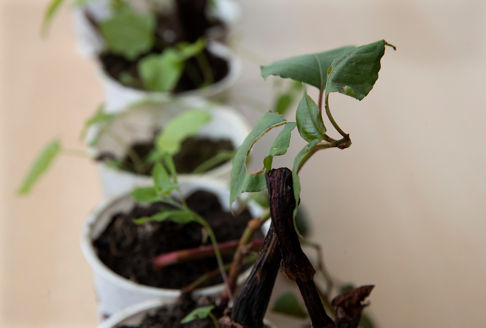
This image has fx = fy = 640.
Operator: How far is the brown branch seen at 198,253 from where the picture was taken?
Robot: 25.5 centimeters
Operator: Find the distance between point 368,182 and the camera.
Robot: 26.8 centimeters
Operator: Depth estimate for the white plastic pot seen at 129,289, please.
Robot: 25.3 centimeters
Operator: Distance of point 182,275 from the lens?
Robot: 26.7 centimeters
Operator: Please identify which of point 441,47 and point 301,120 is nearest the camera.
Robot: point 301,120
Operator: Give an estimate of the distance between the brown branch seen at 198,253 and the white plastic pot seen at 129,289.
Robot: 3.1 centimeters
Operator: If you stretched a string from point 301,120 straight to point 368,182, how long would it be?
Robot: 9.9 centimeters
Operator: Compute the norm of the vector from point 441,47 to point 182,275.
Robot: 13.8 centimeters
